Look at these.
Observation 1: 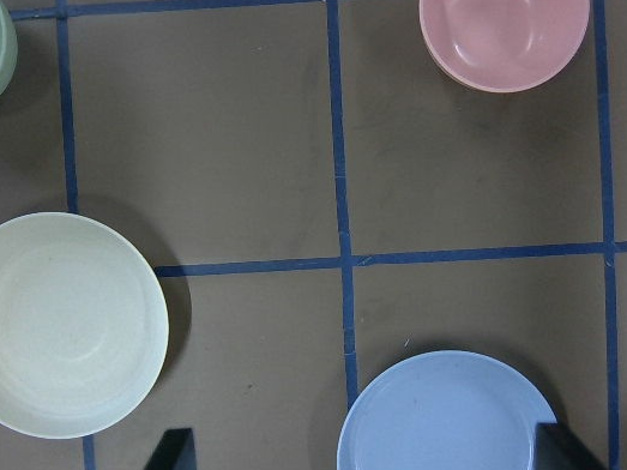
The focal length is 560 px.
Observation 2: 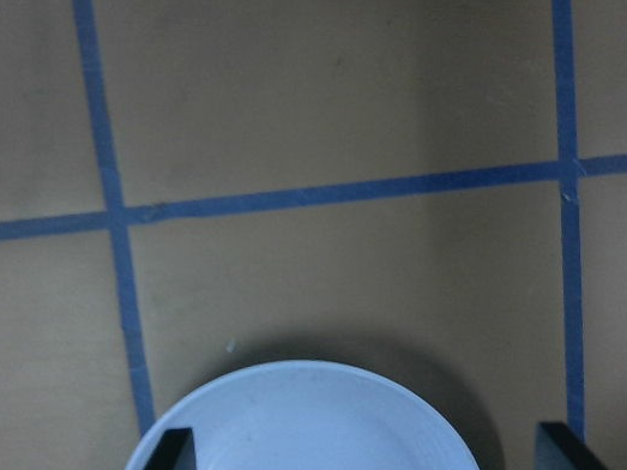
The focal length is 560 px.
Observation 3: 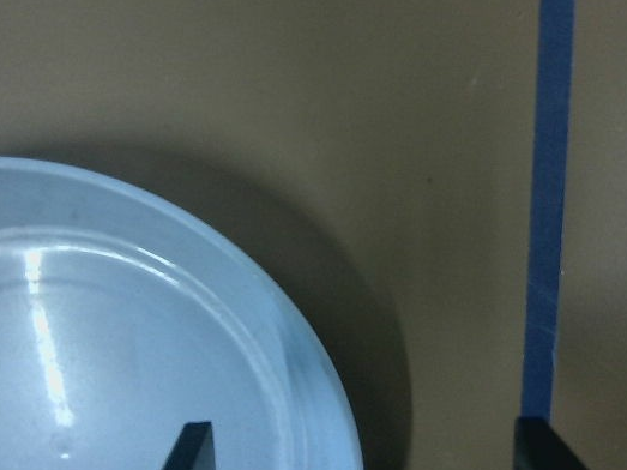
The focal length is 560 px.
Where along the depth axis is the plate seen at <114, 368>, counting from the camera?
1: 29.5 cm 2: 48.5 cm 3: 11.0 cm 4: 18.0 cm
4
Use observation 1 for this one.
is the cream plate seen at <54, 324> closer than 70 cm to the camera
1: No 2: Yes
2
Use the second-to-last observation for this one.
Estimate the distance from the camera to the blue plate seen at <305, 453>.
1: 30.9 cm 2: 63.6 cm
1
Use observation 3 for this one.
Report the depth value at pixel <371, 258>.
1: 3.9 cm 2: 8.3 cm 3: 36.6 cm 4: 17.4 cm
4
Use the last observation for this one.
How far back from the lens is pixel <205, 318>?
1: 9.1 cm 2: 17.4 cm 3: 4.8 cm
2
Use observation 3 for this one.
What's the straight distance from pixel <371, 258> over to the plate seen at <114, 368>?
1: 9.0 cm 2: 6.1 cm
1
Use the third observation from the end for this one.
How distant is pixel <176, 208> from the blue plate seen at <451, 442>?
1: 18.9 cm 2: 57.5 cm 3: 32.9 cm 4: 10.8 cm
3
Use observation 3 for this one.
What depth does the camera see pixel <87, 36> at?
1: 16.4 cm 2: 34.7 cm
1
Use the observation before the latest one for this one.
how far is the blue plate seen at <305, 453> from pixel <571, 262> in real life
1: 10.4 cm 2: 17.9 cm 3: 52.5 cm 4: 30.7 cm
2
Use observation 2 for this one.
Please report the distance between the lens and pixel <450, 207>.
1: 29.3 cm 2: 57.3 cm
1
